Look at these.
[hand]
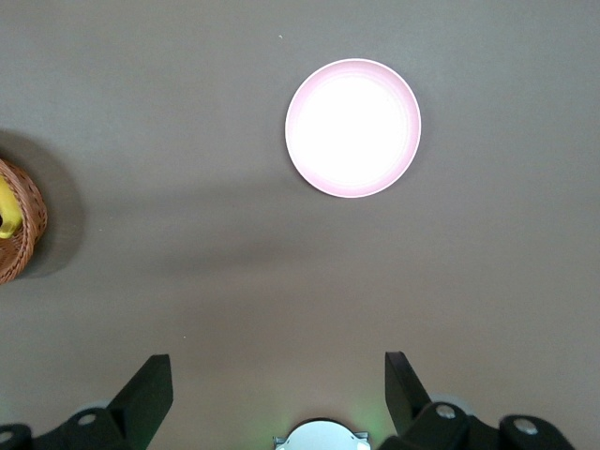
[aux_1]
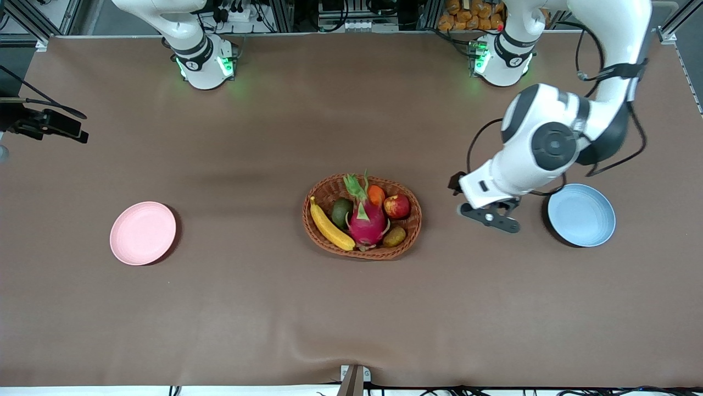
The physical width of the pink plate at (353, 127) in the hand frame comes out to 19.7 cm.
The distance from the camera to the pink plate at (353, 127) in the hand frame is 53.7 cm.
